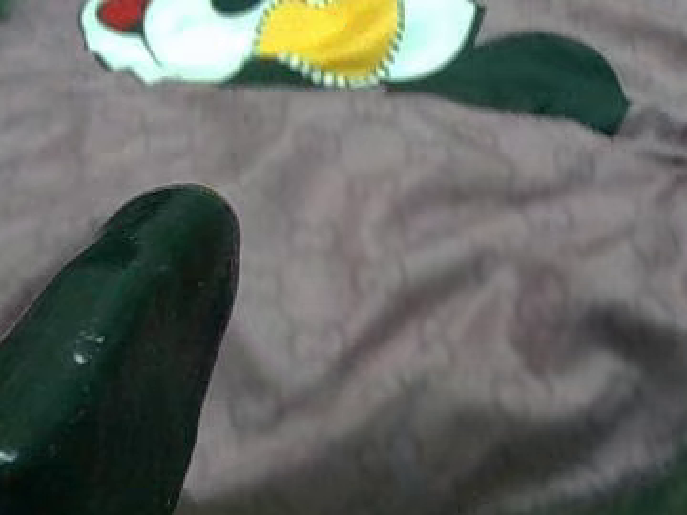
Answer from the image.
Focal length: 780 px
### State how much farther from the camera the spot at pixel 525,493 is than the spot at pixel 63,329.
0.133 metres

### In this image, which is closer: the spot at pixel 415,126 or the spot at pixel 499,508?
the spot at pixel 499,508

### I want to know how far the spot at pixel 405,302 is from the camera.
0.209 metres

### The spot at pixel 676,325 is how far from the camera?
0.178 metres

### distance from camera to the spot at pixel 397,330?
0.206 metres

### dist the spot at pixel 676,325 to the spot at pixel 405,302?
0.069 metres

